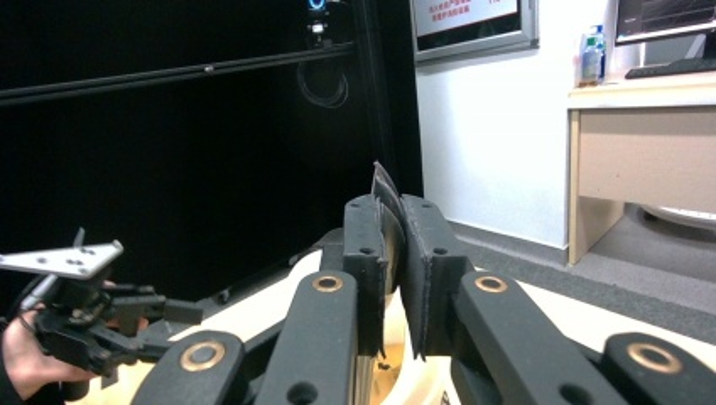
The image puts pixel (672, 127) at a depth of 1.14 m.
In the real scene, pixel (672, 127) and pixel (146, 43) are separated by 1.72 m, point to point.
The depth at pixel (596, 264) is 1.52 m.
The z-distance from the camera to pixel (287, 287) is 0.66 m.
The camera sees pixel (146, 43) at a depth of 1.20 m.
